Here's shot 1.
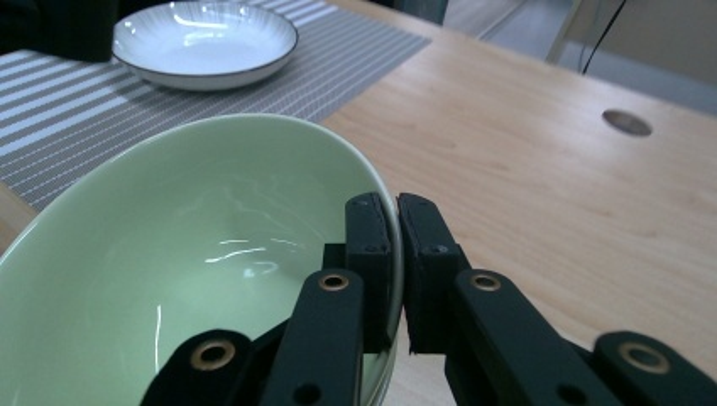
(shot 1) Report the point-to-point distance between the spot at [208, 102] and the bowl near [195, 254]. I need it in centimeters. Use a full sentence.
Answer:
The distance separating the spot at [208, 102] and the bowl near [195, 254] is roughly 21.9 cm.
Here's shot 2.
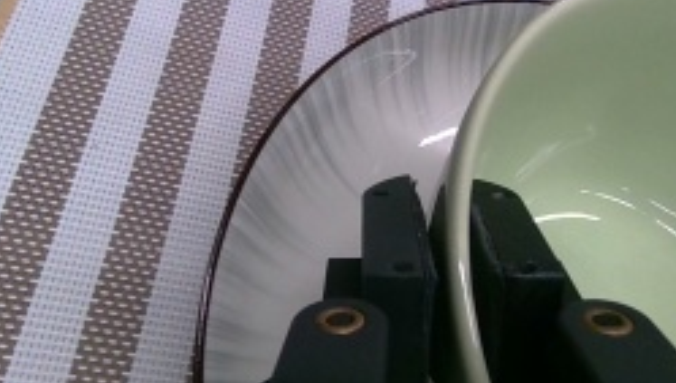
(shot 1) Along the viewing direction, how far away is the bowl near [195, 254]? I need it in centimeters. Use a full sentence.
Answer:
The bowl near [195, 254] appears at a camera distance of 16.6 cm.
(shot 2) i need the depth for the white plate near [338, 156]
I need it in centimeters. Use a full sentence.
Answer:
Relative to the camera, the white plate near [338, 156] sits at a depth of 13.8 cm.
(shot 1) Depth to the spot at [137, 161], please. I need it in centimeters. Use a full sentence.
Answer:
The spot at [137, 161] appears at a camera distance of 13.3 cm.
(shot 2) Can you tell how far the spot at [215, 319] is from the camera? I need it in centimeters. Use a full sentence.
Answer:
The spot at [215, 319] lies at roughly 10.4 cm from the camera.
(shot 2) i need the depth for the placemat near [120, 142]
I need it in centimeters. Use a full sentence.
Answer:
The placemat near [120, 142] has a depth from the camera of 14.4 cm.
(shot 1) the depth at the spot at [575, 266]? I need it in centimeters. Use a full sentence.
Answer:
The spot at [575, 266] sits 25.0 cm from the camera.
